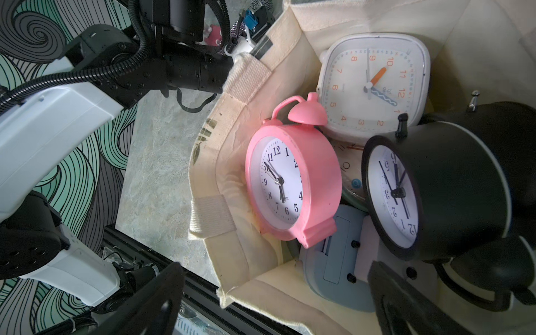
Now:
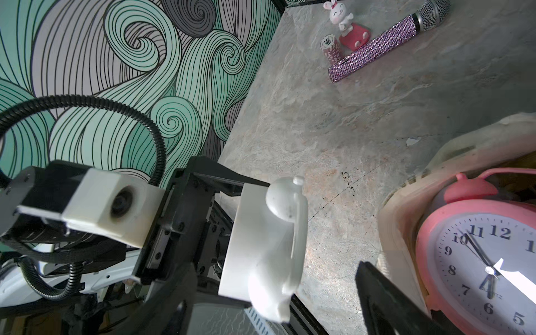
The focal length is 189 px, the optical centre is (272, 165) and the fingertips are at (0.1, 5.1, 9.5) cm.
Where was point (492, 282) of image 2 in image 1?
[282, 190]
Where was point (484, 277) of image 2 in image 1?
[278, 189]
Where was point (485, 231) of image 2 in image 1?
[272, 154]
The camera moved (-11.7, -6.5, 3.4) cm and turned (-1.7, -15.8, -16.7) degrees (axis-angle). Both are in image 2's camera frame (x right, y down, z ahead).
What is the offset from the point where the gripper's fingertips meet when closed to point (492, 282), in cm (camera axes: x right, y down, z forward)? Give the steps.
Match in image 1: (282, 190)
Lens distortion: small
With the camera's turn undone = (282, 190) rotated by (1.7, 15.8, 16.7) degrees = (328, 195)
Shift in x = 328 - 492 = -164 px
Pixels from centre = 328 - 272 = 56 px
Depth = (focal length * move right - pixels from centre * move ahead) / shift = (189 * (-11.7) - 56 * 3.4) / (-164) = (-2211.3 - 190.4) / (-164) = -2401.7 / (-164) = 14.6 cm
Right of the camera ≈ 17.1 cm
Down from the camera ≈ 8.6 cm
From the fingertips = (right, down, depth) - fingertips = (17.1, 8.6, 14.6) - (0.1, 5.1, 9.5) = (17.0, 3.5, 5.1) cm
Is that point where the fingertips would close? no
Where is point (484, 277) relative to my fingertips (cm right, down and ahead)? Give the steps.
Match in image 1: (278, 189)
Lens distortion: small
With the camera's turn undone = (278, 189) rotated by (1.7, 15.8, 16.7) degrees = (324, 193)
Shift in x = 324 - 484 = -160 px
Pixels from centre = 324 - 272 = 52 px
Depth = (focal length * move right - pixels from centre * move ahead) / shift = (189 * (-11.7) - 52 * 3.4) / (-160) = (-2211.3 - 176.8) / (-160) = -2388.1 / (-160) = 14.9 cm
Right of the camera ≈ 16.8 cm
Down from the camera ≈ 8.3 cm
From the fingertips = (right, down, depth) - fingertips = (16.8, 8.3, 14.9) - (0.1, 5.1, 9.5) = (16.7, 3.2, 5.4) cm
Is that point where the fingertips would close? no
